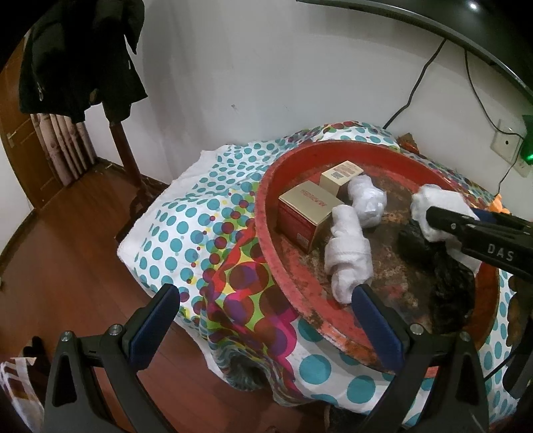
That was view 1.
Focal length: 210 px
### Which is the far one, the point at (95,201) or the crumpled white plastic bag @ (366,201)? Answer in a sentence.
The point at (95,201) is the farther one.

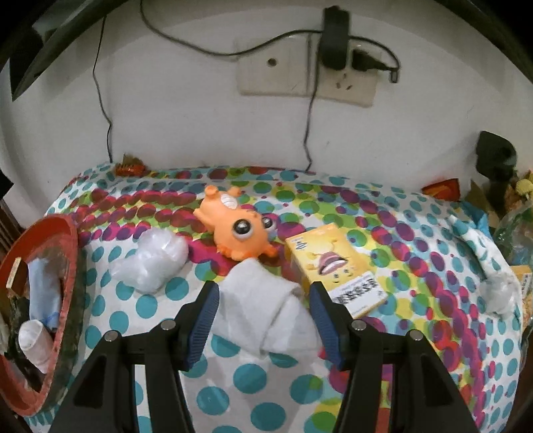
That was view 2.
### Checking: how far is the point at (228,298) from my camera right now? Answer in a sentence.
That's 12.8 cm.

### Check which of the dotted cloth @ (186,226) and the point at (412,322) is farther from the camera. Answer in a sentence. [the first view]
That's the dotted cloth @ (186,226).

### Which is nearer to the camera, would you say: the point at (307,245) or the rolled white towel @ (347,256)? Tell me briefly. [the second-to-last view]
Closer: the rolled white towel @ (347,256)

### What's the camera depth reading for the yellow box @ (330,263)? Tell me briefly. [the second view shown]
Roughly 15.4 cm from the viewpoint.

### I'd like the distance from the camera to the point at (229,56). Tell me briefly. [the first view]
Depth: 44.2 cm.

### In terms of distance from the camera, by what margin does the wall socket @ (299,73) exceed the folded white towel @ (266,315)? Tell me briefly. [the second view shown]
by 7.2 cm

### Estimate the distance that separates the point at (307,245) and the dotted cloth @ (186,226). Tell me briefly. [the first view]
~25.2 cm

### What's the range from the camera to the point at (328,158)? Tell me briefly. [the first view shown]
About 29.3 cm.

